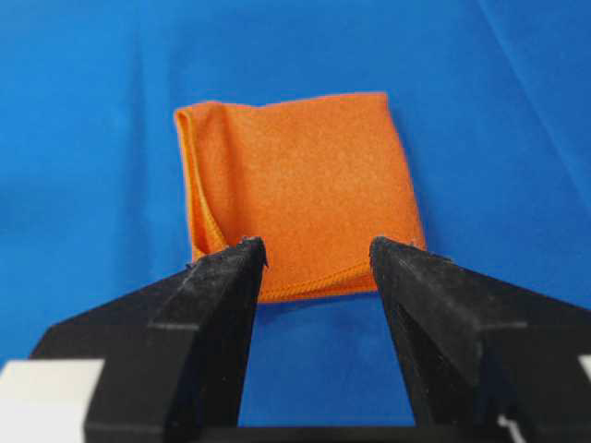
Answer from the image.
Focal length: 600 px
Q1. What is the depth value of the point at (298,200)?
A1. Roughly 35.5 cm

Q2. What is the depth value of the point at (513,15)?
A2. Roughly 47.0 cm

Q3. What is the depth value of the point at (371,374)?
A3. Roughly 30.2 cm

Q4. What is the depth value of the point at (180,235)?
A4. Roughly 35.2 cm

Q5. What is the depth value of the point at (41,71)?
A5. Roughly 44.0 cm

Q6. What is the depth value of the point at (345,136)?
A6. Roughly 38.1 cm

